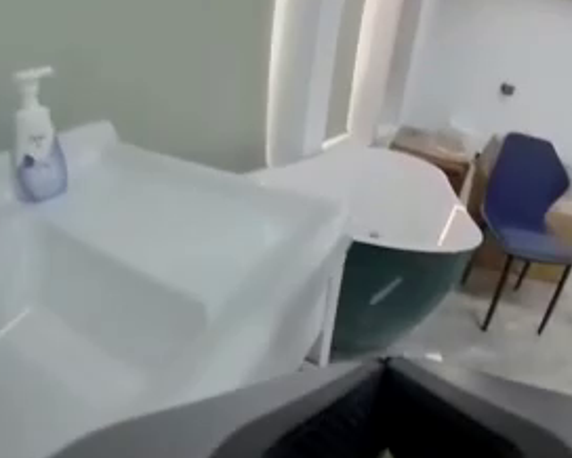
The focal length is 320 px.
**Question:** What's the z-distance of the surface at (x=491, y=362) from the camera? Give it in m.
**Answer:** 1.01 meters.

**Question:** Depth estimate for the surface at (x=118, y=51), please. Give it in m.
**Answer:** 0.67 meters.

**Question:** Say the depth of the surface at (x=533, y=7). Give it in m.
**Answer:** 2.35 meters.

